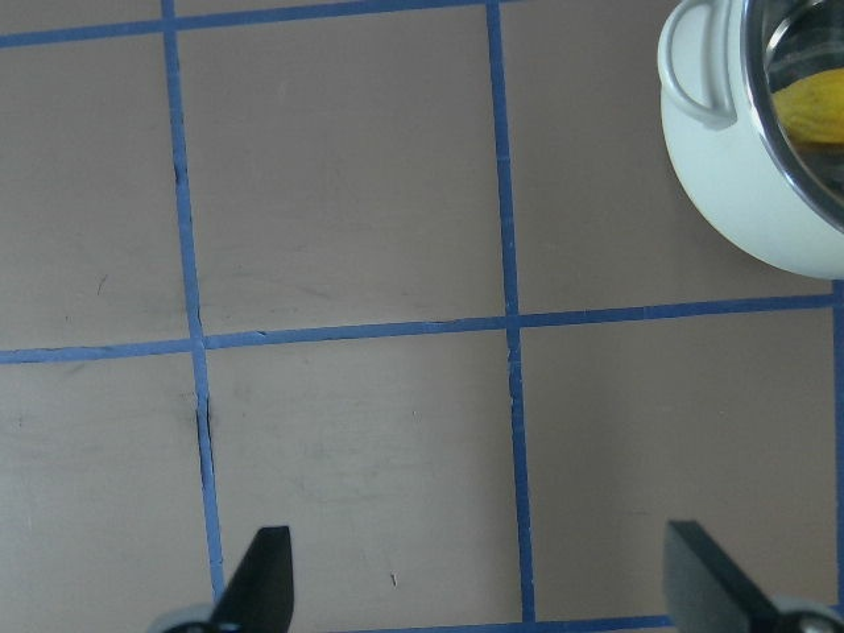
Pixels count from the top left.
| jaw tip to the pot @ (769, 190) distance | 274 mm |
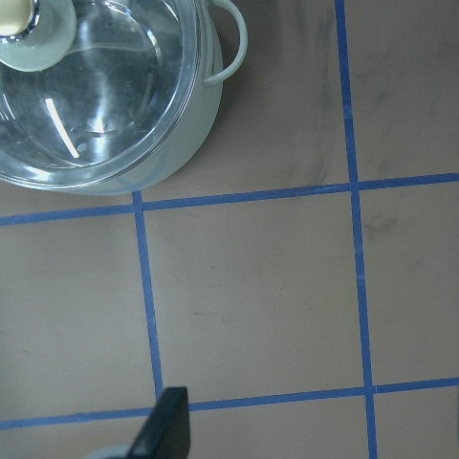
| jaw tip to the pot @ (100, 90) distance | 373 mm |
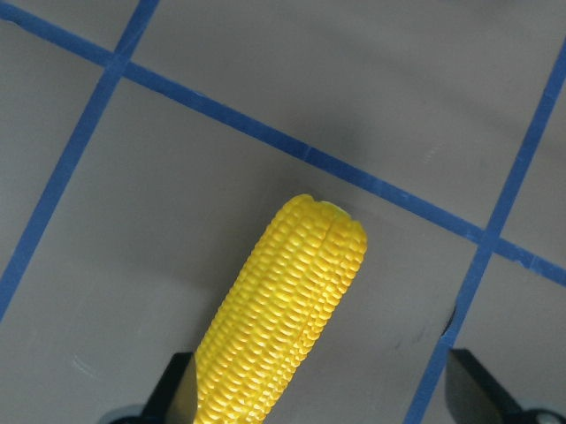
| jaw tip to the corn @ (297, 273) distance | 42 mm |
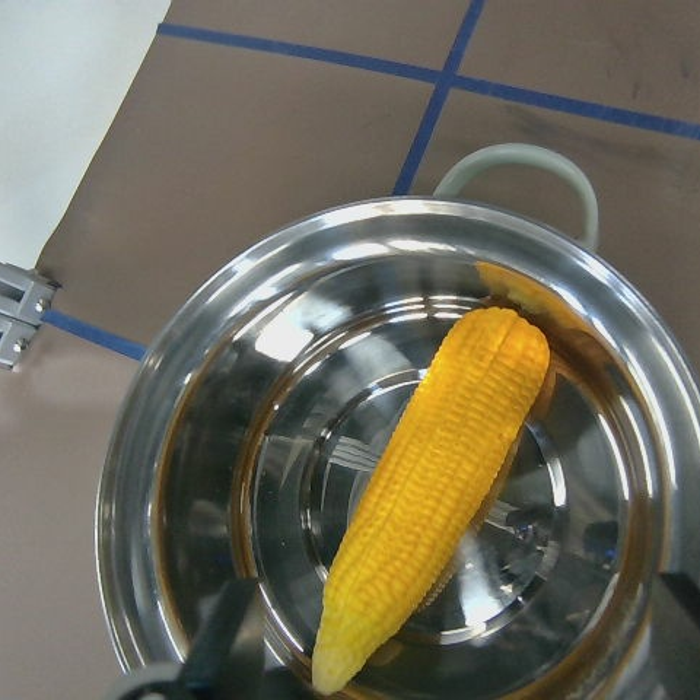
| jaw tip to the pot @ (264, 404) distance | 200 mm |
